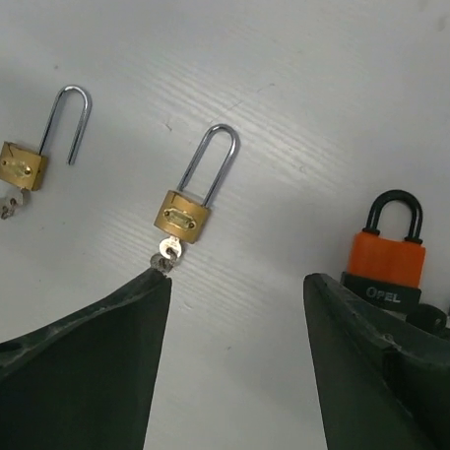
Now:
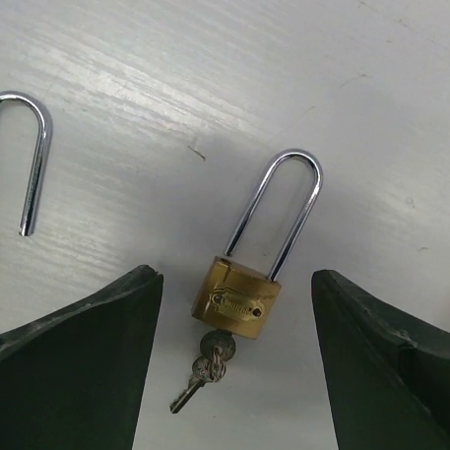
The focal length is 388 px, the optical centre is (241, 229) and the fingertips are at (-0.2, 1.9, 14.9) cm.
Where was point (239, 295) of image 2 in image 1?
[182, 214]
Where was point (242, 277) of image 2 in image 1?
[182, 200]
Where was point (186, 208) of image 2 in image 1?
[157, 158]
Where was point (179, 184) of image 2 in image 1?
[155, 143]
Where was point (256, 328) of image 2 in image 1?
[191, 235]
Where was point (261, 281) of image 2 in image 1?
[197, 206]
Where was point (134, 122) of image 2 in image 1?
[135, 106]
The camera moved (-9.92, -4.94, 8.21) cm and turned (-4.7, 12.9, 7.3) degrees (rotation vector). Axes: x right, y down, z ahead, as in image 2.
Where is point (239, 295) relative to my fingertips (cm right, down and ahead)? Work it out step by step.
Match in image 1: (182, 214)
Lens distortion: small
With the camera's turn undone = (182, 214) rotated by (4.7, -12.9, -7.3) degrees = (84, 194)
Shift in x = 84 - 239 = -155 px
Pixels from centre = 84 - 241 = -157 px
Depth = (focal length * move right - pixels from centre * move ahead) / shift = (388 * (-9.92) - (-157) * 8.21) / (-155) = (-3848.96 - (-1288.97)) / (-155) = -2559.99 / (-155) = 16.5 cm
Right of the camera = (x - centre x) * depth / focal length = (239 - 241) * 16.5 / 388 = -0.1 cm
Down from the camera = (y - centre y) * depth / focal length = (295 - 229) * 16.5 / 388 = 2.8 cm
Offset = (right, down, depth) - fingertips = (-0.1, 2.8, 16.5) - (-0.2, 1.9, 14.9) = (0.1, 0.9, 1.6) cm
Between the fingers? no
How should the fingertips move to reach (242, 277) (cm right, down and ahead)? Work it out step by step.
Match in image 1: (182, 200)
Lens distortion: small
With the camera's turn undone = (182, 200) rotated by (4.7, -12.9, -7.3) degrees = (81, 179)
Shift in x = 81 - 242 = -161 px
Pixels from centre = 81 - 241 = -160 px
Depth = (focal length * move right - pixels from centre * move ahead) / shift = (388 * (-9.92) - (-160) * 8.21) / (-161) = (-3848.96 - (-1313.6)) / (-161) = -2535.36 / (-161) = 15.7 cm
Right of the camera = (x - centre x) * depth / focal length = (242 - 241) * 15.7 / 388 = 0.0 cm
Down from the camera = (y - centre y) * depth / focal length = (277 - 229) * 15.7 / 388 = 1.9 cm
Offset = (right, down, depth) - fingertips = (0.0, 1.9, 15.7) - (-0.2, 1.9, 14.9) = (0.2, 0.0, 0.8) cm
Between the fingers? yes
